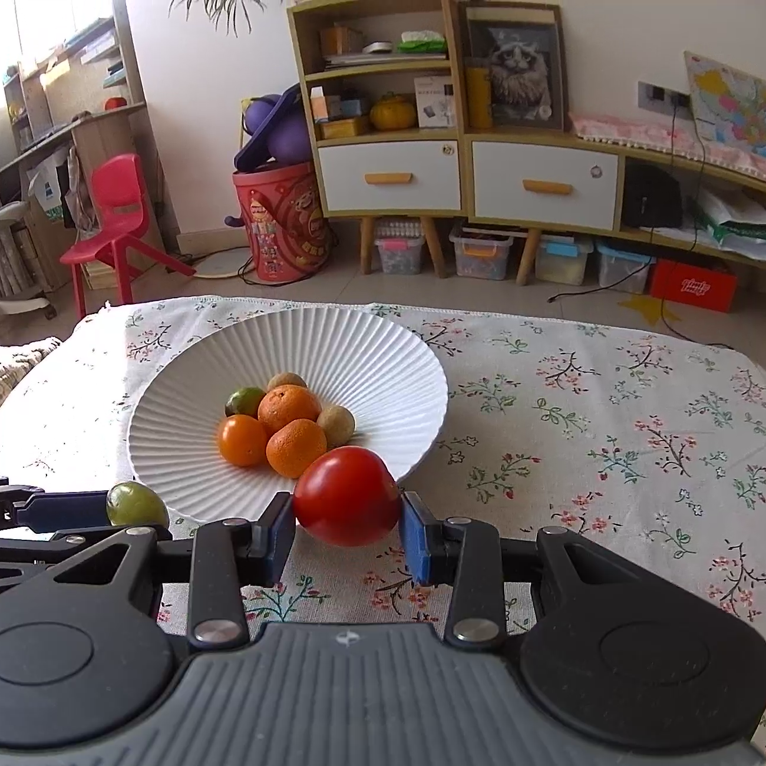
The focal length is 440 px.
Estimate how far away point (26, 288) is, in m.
1.654
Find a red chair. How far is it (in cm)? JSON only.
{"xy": [120, 223], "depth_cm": 130.0}
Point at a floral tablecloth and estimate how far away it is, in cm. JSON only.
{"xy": [615, 413], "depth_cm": 28.4}
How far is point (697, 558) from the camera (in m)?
0.183
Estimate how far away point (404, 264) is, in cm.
119.8
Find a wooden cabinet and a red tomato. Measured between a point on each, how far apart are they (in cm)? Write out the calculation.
Wooden cabinet: at (468, 170), depth ≈ 92.2 cm
Red tomato: at (347, 495), depth ≈ 12.6 cm
Difference across the image ≈ 65.1 cm
Depth difference = 92.2 − 12.6 = 79.6 cm
Distance = √(difference across the image² + depth difference²) = √(65.1² + 79.6²) = 102.8 cm
